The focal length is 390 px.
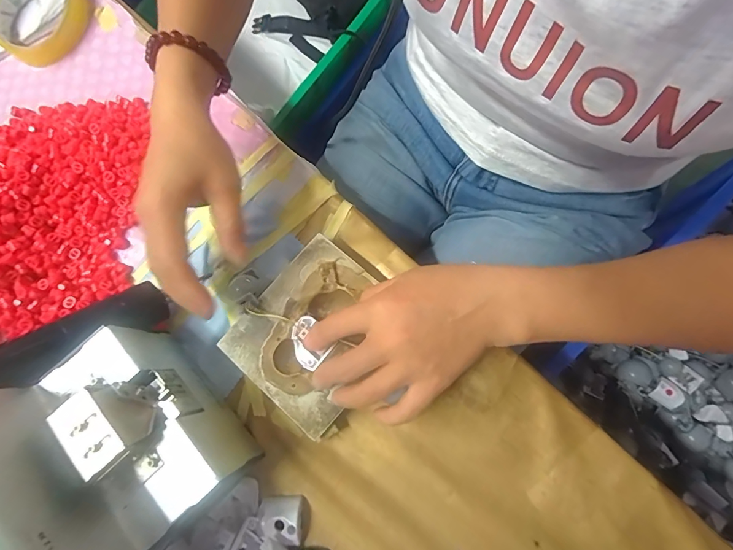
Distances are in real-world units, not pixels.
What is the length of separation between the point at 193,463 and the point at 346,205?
0.710 feet

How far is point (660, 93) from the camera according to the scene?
0.18m

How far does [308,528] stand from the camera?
289mm

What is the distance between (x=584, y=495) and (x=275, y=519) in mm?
217

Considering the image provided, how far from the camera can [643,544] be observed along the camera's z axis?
26.7 centimetres

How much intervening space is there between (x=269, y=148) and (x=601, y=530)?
1.276 feet

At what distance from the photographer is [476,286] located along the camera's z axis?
235mm

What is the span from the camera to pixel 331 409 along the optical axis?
11.05 inches

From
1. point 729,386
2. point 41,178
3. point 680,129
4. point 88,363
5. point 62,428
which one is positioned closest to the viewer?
point 680,129

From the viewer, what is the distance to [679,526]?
0.877ft

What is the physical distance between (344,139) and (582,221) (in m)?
0.24

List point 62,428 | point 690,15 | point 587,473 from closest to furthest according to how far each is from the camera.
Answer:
point 690,15
point 62,428
point 587,473

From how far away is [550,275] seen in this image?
23.7 cm

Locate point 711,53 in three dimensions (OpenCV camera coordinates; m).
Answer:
(0.135, -0.087, 0.154)

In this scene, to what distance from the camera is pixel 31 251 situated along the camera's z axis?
0.34 m

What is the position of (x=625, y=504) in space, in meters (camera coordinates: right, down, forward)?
(0.180, 0.159, 0.274)

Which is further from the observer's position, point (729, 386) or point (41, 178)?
point (729, 386)

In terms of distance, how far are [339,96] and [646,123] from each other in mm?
606

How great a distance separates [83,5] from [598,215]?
54.9 centimetres

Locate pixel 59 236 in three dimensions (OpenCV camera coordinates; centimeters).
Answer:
(-26.8, -3.4, 34.5)

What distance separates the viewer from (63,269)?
1.122 feet

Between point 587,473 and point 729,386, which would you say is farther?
point 729,386
